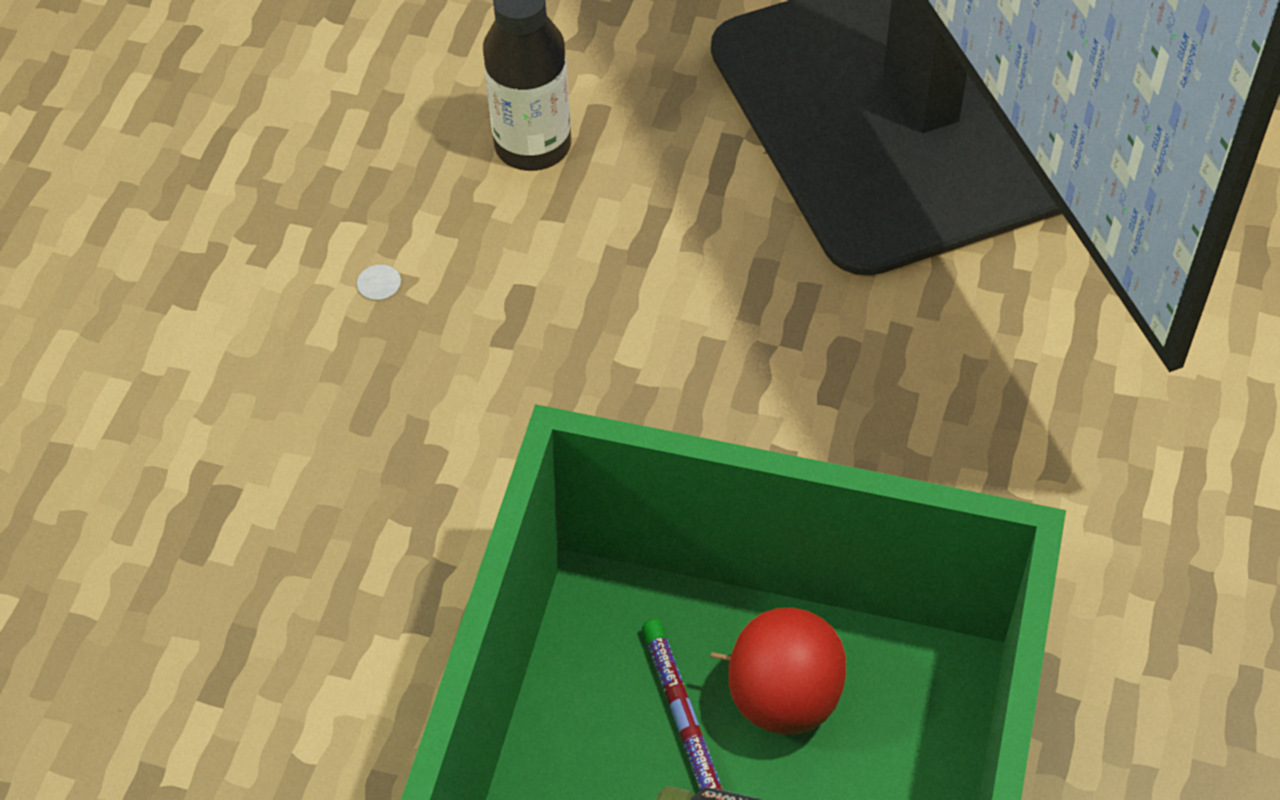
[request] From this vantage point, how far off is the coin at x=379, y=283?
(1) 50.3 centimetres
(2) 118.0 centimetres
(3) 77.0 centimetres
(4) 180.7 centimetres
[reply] (2) 118.0 centimetres
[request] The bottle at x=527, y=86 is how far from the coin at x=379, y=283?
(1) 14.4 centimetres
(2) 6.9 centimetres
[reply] (1) 14.4 centimetres
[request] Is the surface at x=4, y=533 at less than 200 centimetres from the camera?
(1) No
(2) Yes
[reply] (2) Yes
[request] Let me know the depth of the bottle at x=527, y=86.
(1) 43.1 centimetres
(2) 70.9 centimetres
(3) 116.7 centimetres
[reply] (3) 116.7 centimetres
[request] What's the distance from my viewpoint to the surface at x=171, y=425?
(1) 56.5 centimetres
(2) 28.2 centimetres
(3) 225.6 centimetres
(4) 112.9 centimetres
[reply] (4) 112.9 centimetres
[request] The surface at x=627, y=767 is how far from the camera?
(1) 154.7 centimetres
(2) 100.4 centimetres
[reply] (2) 100.4 centimetres
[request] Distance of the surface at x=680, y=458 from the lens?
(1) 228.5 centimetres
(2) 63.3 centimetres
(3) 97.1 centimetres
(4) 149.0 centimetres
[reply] (3) 97.1 centimetres
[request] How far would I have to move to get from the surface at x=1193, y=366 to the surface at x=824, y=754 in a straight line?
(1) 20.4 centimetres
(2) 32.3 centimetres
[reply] (2) 32.3 centimetres
